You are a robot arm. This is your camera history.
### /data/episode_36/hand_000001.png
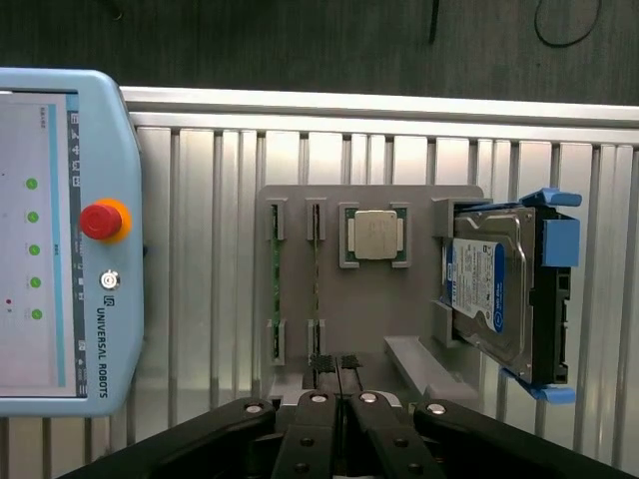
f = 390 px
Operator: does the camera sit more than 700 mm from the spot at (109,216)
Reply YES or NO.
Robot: NO
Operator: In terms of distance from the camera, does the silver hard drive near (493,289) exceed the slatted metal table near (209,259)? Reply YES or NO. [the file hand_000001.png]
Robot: NO
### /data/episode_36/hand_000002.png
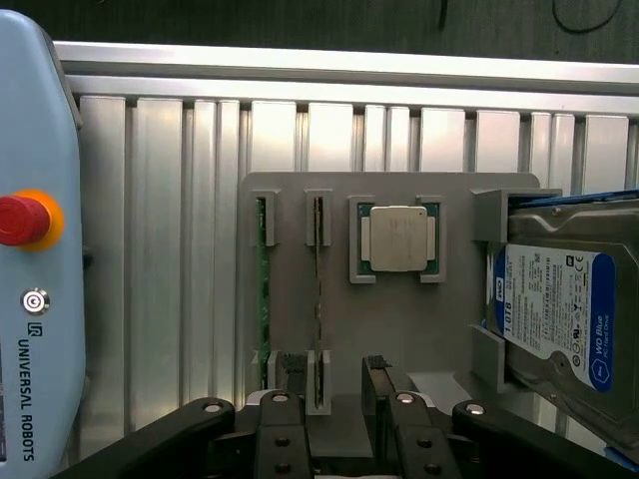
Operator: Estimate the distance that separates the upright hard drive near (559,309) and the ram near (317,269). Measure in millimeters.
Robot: It's about 140 mm.
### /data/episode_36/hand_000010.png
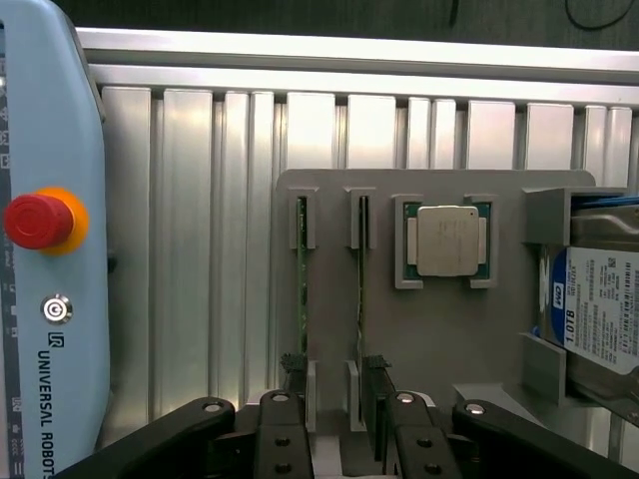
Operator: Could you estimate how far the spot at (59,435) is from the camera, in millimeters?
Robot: Close to 226 mm.
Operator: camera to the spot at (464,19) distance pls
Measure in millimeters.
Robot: About 1111 mm.
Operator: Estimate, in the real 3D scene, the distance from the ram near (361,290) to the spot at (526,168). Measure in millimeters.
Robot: roughly 139 mm
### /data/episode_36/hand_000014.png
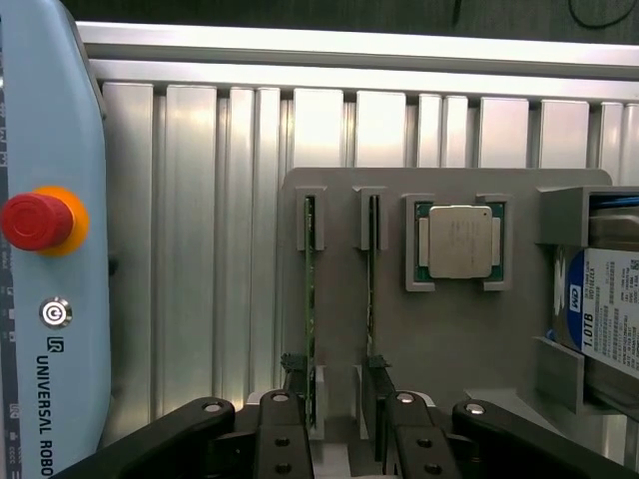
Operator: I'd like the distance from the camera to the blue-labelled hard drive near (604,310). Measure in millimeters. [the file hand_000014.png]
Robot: Estimated at 201 mm.
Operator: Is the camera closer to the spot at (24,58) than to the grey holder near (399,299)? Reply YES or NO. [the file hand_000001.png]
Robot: NO
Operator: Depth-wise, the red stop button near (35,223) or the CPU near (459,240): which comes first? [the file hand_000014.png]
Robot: Looks like the red stop button.
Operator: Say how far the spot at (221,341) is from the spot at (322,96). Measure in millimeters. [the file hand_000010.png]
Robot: Somewhere around 175 mm.
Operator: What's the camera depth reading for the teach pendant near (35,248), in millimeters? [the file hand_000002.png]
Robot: About 236 mm from the camera.
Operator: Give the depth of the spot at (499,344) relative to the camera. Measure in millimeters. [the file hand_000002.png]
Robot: The depth is 241 mm.
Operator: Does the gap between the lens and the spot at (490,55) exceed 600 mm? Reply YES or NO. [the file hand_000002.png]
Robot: YES
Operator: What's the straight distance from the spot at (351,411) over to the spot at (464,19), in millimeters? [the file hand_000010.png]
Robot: Around 1214 mm, point to point.
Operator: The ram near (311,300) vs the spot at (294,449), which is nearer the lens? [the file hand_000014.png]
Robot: It's the spot at (294,449).
